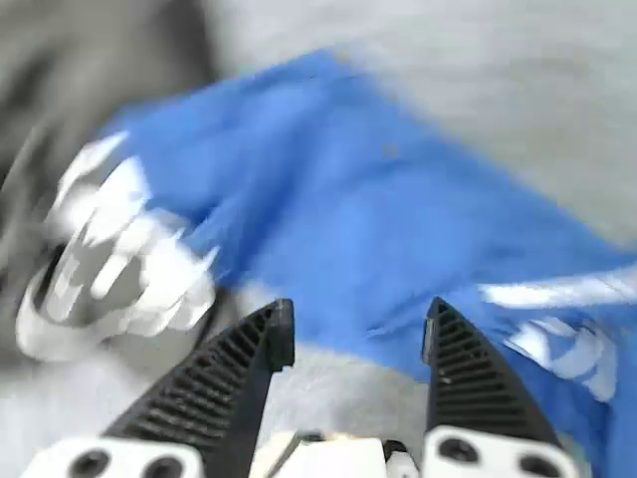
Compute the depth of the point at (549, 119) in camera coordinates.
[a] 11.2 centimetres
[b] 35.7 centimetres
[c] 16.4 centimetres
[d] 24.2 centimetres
d
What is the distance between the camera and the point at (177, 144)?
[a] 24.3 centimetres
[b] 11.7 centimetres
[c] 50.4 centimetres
a
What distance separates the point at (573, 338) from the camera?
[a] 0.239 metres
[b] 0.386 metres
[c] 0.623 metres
a
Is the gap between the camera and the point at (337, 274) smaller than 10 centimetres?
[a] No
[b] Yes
a
